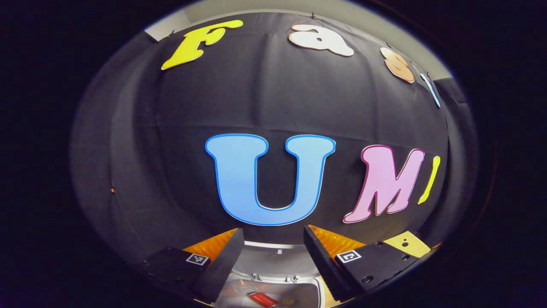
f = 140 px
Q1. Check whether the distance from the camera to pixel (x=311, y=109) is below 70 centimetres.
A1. yes

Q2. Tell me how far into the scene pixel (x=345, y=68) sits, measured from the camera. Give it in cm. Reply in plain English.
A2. It's roughly 30.4 centimetres from the lens.

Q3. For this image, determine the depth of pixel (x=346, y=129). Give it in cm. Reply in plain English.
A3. Somewhere near 33.3 centimetres.

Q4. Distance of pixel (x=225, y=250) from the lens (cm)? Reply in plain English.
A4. Estimated at 7.9 centimetres.

